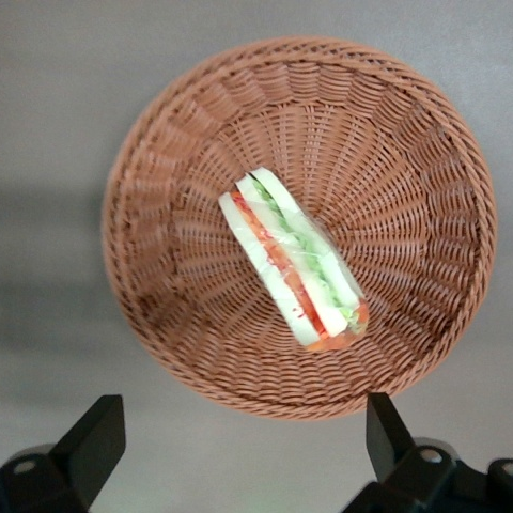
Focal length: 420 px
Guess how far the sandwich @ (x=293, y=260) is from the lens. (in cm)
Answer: Depth: 26.5 cm.
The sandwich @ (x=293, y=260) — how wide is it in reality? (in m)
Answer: I'd say 0.050 m.
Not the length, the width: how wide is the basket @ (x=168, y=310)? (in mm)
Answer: 286 mm, roughly.
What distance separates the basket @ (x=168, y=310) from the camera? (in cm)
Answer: The camera is 34.3 cm from the basket @ (x=168, y=310).
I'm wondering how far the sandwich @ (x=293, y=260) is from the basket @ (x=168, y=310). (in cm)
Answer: Best guess: 13.7 cm.
